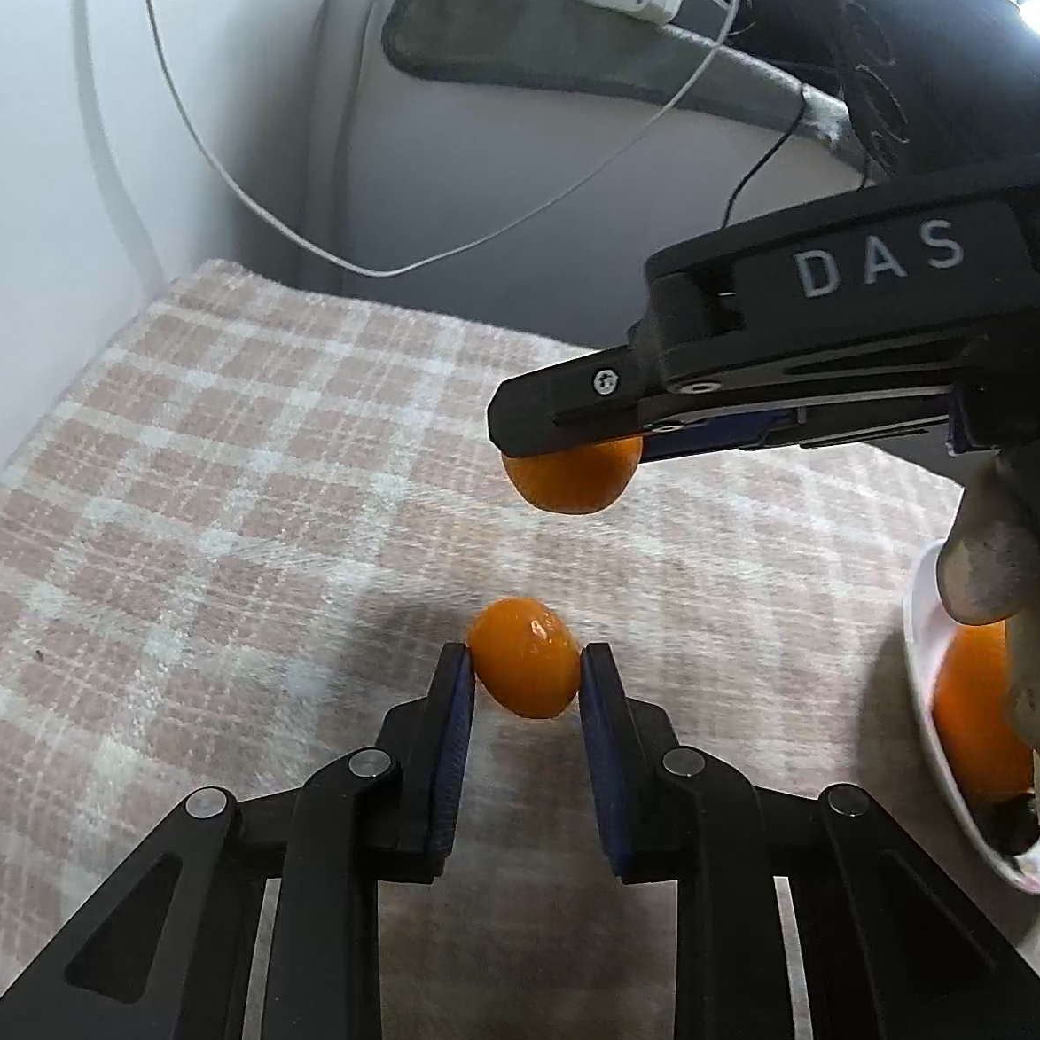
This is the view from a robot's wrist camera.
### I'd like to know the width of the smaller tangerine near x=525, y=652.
2.2 centimetres

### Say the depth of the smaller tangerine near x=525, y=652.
11.2 centimetres

